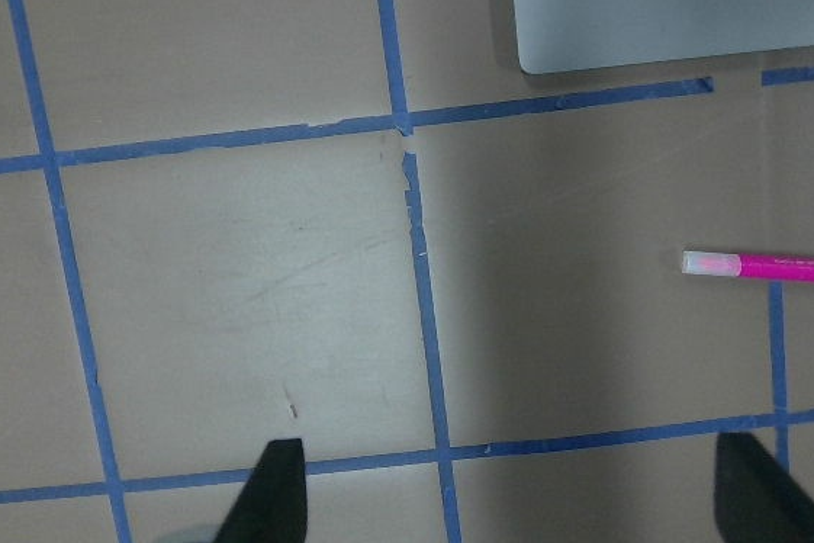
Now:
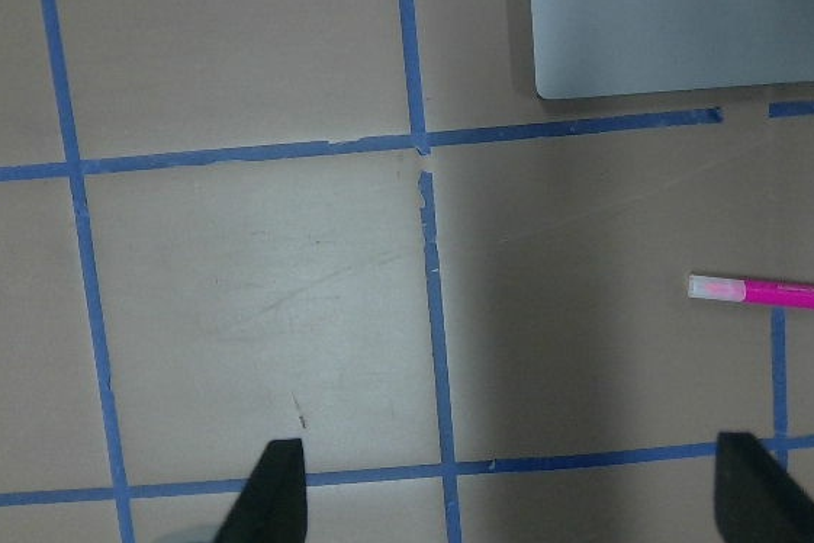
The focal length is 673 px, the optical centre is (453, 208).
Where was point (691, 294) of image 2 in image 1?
[685, 269]
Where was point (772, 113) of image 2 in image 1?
[765, 82]
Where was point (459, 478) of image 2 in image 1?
[454, 463]
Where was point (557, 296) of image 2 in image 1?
[549, 277]
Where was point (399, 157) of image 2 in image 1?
[381, 139]
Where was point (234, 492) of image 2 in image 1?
[229, 487]
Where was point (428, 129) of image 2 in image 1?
[410, 109]
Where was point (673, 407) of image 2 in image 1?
[670, 385]
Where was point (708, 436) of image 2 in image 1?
[707, 413]
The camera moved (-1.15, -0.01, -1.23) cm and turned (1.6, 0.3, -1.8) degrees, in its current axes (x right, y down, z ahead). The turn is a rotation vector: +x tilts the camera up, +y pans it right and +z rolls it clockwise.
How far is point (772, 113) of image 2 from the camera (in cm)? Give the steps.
Match in image 1: (765, 82)
Lens distortion: small
Corrected for the turn = (765, 82) rotated by (-1.6, -0.3, 1.8) degrees = (763, 111)
Disparity in x = 763 - 772 = -9 px, too small to triangulate
Depth by eye ≈ 45.8 cm
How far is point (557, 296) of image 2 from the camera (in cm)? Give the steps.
Match in image 1: (549, 277)
Lens distortion: small
Corrected for the turn = (549, 277) rotated by (-1.6, -0.3, 1.8) degrees = (543, 299)
Disparity in x = 543 - 557 = -14 px
Pixels from centre = 543 - 453 = 90 px
Depth = (focal length × move right - pixels from centre × move ahead) / disparity = (673 × (-1.15) - 90 × (-1.23)) / (-14) = (-773.95 - (-110.7)) / (-14) = -663.25 / (-14) = 47.4 cm
